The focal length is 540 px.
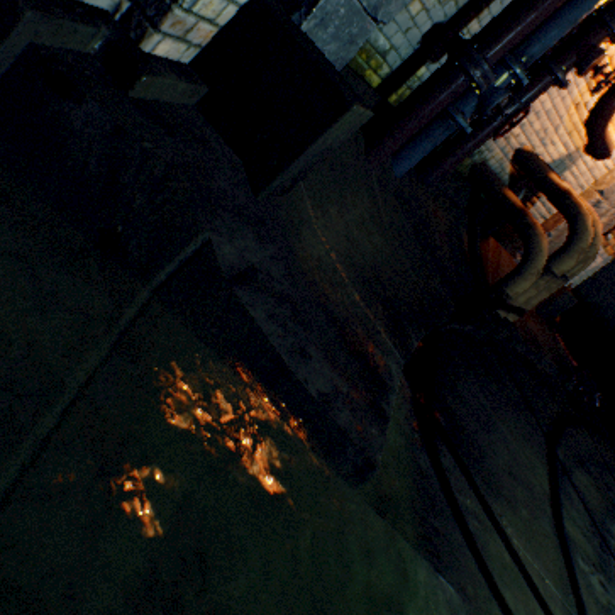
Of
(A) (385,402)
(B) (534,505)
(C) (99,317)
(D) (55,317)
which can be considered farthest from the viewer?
(B) (534,505)

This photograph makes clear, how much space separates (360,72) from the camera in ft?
10.2

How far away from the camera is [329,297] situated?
2.10 m

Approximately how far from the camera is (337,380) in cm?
178

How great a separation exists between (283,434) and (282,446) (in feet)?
0.12

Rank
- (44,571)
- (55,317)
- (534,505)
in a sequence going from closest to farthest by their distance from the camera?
(44,571) → (55,317) → (534,505)

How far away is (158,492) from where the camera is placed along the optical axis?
127 cm

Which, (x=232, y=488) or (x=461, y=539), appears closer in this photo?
(x=232, y=488)

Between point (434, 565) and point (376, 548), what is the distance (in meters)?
0.27

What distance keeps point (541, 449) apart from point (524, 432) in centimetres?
19

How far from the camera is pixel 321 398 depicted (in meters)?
1.62

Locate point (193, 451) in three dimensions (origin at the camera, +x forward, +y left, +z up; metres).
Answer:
(1.39, 0.27, -0.33)

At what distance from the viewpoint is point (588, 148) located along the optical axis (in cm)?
550

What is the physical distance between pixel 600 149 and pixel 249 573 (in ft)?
17.5

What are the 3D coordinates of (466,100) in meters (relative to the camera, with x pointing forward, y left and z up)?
(3.62, -1.14, 1.48)

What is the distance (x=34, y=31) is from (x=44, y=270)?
21.7 inches

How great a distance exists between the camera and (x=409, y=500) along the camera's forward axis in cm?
192

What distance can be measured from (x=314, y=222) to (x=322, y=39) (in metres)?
0.77

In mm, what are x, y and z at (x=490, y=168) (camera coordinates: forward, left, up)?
(5156, -1830, 1394)

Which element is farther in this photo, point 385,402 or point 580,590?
point 580,590

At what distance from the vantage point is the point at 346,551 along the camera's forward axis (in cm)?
157

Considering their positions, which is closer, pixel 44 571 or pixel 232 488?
pixel 44 571

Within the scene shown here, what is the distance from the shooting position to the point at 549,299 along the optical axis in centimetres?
660
